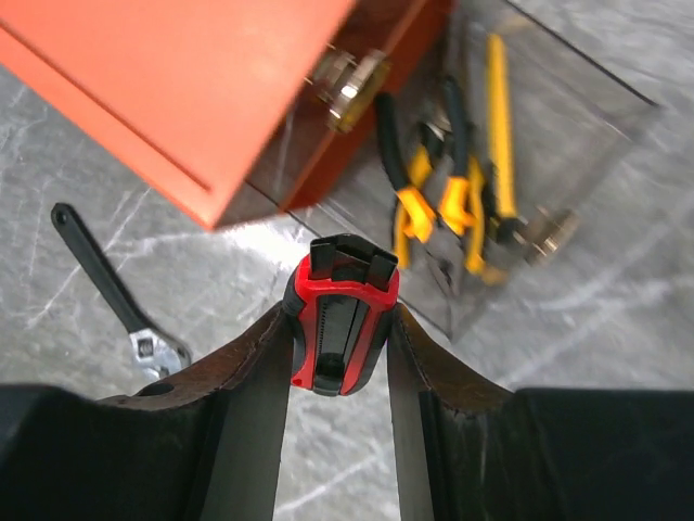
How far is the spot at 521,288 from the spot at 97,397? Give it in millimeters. 396
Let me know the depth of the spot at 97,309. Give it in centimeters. 38.5
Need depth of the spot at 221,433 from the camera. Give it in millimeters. 67
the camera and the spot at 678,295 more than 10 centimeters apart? Yep
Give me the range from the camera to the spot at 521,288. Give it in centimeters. 29.8
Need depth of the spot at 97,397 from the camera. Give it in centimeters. 40.5
